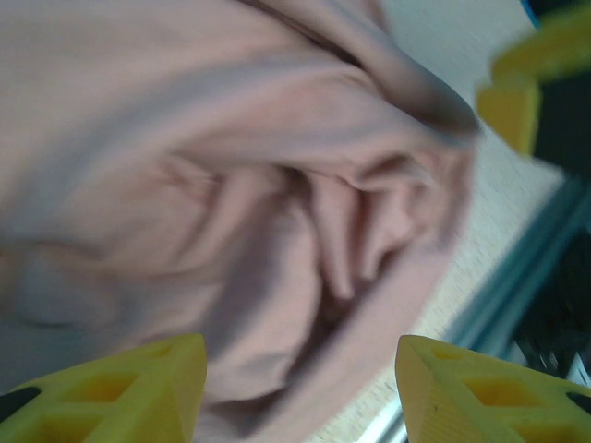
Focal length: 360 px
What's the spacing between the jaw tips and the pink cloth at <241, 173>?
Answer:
Around 5.4 inches to the pink cloth at <241, 173>.
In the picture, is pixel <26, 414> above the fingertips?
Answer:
No.
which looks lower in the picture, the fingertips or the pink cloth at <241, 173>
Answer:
In the picture, the fingertips appear lower than the pink cloth at <241, 173>.
